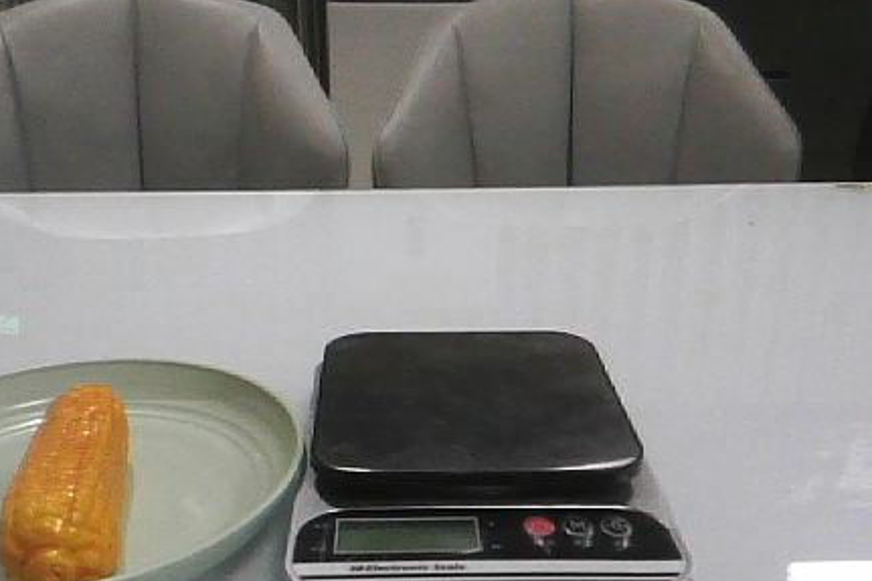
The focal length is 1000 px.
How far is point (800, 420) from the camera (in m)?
0.521
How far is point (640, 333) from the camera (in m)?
0.628
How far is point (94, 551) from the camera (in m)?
0.353
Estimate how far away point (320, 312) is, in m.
0.676
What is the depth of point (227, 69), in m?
1.190
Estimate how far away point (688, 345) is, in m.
0.609
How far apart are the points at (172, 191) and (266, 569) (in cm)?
88.1
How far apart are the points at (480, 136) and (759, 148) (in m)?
0.319
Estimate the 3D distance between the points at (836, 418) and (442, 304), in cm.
26.8
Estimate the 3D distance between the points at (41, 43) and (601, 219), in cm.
72.7
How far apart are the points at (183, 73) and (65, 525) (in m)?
0.956
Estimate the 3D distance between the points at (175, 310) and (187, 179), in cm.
57.0
